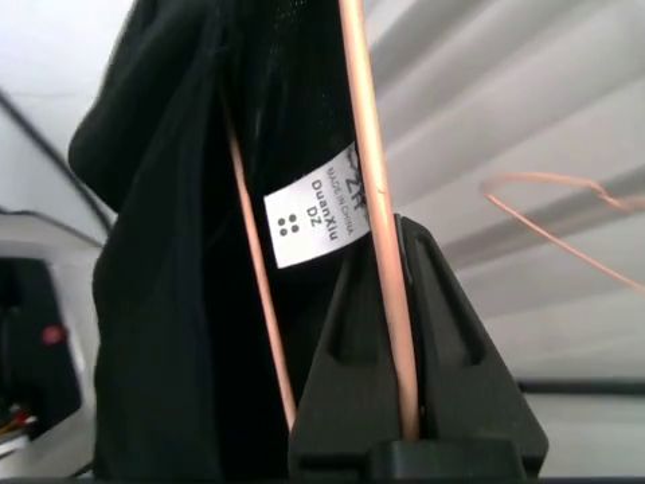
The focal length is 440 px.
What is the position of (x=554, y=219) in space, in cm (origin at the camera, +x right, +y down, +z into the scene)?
(50.4, -4.8, 91.2)

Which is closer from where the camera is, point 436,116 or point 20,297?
point 20,297

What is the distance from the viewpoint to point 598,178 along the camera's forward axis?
2.706 feet

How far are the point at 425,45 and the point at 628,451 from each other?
105.8cm

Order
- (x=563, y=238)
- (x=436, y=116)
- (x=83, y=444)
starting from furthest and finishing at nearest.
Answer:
(x=436, y=116), (x=563, y=238), (x=83, y=444)

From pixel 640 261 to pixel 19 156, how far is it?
1324mm

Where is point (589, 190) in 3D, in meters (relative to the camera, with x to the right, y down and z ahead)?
(0.542, -0.105, 0.845)

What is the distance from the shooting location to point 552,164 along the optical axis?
2.949ft

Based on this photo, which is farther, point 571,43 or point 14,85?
point 14,85

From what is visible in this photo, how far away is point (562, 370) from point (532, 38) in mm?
727

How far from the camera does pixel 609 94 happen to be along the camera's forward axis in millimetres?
786

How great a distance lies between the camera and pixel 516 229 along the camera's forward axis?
989 millimetres

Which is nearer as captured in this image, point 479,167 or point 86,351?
point 86,351

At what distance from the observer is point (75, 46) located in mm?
1139

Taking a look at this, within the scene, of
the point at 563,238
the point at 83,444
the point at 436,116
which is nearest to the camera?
the point at 83,444

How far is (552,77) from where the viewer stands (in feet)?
2.858

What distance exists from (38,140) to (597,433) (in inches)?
55.06

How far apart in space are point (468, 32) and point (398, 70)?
249 mm

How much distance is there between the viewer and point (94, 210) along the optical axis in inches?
42.02

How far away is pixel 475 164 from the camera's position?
3.479ft

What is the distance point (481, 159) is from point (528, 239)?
228mm

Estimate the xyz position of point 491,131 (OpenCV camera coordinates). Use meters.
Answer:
(0.402, -0.264, 1.010)

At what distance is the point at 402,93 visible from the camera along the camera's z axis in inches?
48.60
